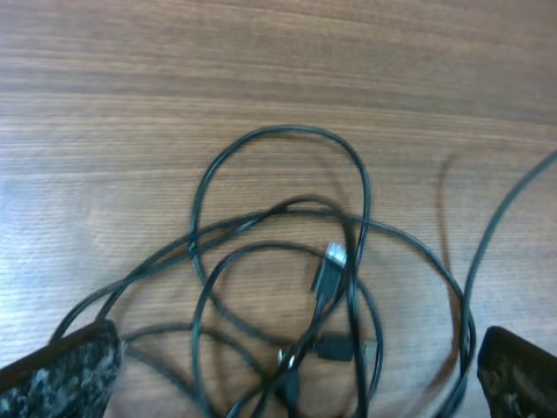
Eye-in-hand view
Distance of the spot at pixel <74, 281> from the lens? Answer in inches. 7.1
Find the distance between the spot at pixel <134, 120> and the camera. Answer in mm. 206
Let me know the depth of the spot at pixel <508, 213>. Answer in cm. 24.1
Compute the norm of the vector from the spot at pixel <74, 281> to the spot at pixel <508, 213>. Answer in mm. 258
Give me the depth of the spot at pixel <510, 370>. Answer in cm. 7.9
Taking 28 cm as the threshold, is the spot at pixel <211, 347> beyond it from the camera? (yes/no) No
